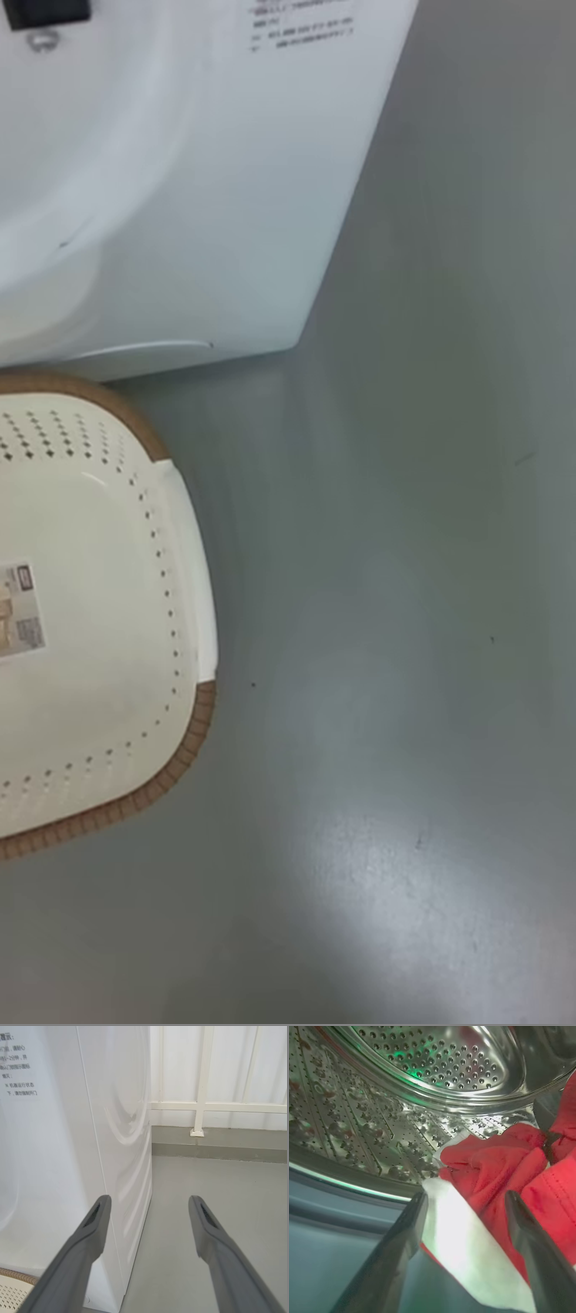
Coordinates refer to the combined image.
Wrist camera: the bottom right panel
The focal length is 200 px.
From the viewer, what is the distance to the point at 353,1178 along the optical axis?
17.8 centimetres

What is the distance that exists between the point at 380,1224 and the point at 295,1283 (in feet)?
0.189

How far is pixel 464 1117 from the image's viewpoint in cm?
36.3

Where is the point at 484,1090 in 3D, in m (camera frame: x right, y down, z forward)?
(0.099, -0.150, 0.364)

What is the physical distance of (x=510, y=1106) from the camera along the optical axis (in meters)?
0.341

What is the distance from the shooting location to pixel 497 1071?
13.57 inches

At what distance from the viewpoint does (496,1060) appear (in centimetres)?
33.5

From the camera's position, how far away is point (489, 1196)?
0.390 feet

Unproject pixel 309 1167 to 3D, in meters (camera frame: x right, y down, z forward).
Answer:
(-0.097, -0.001, 0.171)

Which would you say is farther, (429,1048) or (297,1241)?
(429,1048)

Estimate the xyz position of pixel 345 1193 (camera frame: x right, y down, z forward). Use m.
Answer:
(-0.068, 0.020, 0.165)

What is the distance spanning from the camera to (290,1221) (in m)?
0.138

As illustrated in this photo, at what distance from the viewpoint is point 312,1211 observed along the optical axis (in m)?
0.148

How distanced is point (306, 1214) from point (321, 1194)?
0.059 ft

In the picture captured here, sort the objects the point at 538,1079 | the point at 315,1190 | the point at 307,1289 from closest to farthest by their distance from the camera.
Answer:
the point at 307,1289
the point at 315,1190
the point at 538,1079

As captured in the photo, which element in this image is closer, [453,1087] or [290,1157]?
[290,1157]

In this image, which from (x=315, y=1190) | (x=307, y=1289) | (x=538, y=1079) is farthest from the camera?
(x=538, y=1079)

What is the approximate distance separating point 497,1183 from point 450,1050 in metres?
0.310

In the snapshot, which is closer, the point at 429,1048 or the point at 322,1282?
the point at 322,1282

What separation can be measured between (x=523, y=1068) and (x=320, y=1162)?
1.106ft

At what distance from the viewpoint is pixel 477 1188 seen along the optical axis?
0.125 meters

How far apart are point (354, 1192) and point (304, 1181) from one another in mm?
35

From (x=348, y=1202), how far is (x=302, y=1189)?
0.032m
